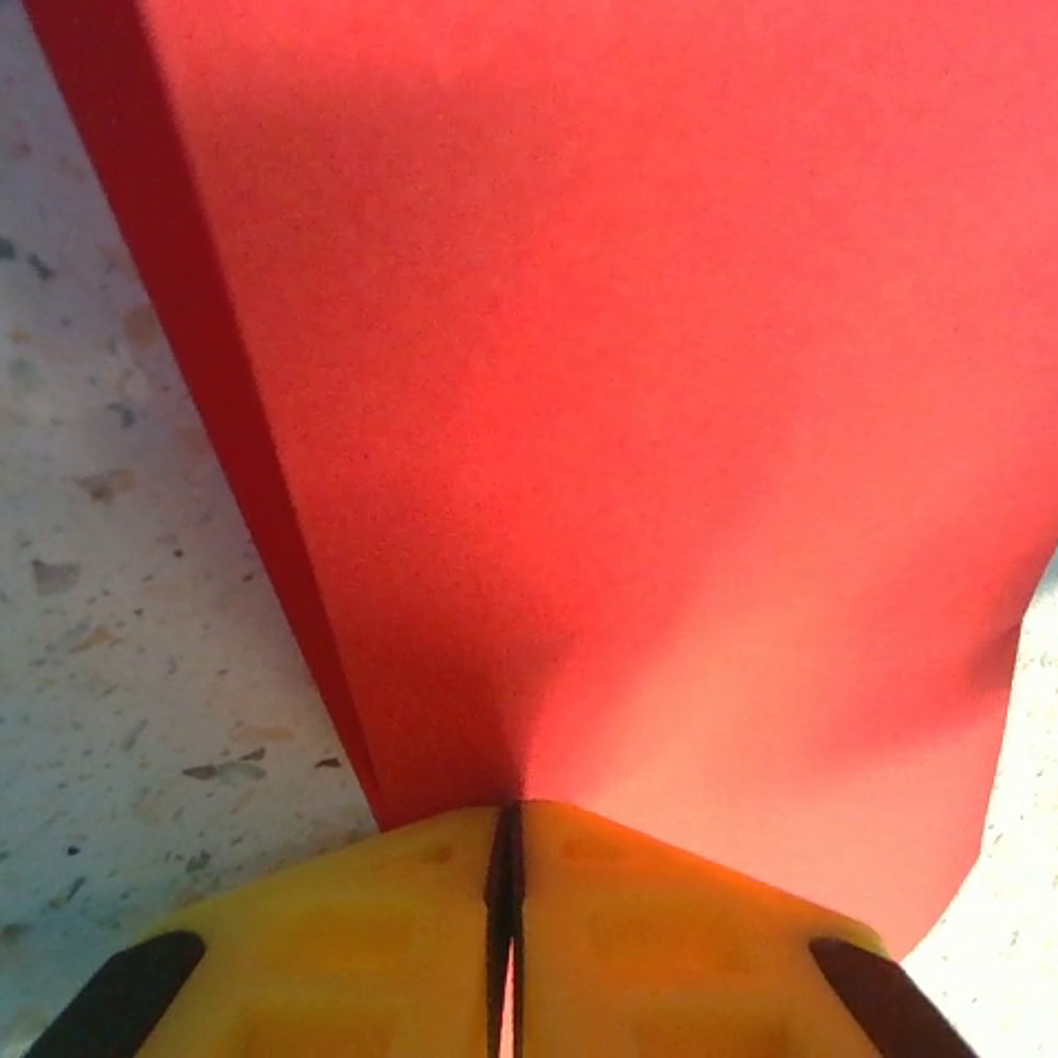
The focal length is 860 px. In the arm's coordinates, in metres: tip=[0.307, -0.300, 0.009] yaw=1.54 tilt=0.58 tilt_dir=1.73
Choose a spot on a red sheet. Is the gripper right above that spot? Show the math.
Red sheet: pixel (660, 362)
Spot straight below the gripper: (501, 841)
Error right in the picture ≈ 0.015 m
Error up in the picture ≈ 0.051 m
Picture right, in the arm's axes = (cos(yaw), sin(yaw)) = (cos(1.54), sin(1.54)) = (0.031, 1.000)
Picture up, in the arm's axes = (-sin(yaw), cos(yaw)) = (-1.000, 0.031)
Move = error right * picture right + error up * picture up = 0.015 * (0.031, 1.000) + 0.051 * (-1.000, 0.031) = (-0.051, 0.017) m
Goal = tip + move = (0.307, -0.300) + (-0.051, 0.017) = (0.256, -0.283) m
Distance to move = sqrt((-0.051)^2 + 0.017^2) = 0.054 m
Lined up (within 0.02 m)? 0.054 >= 0.02, so no
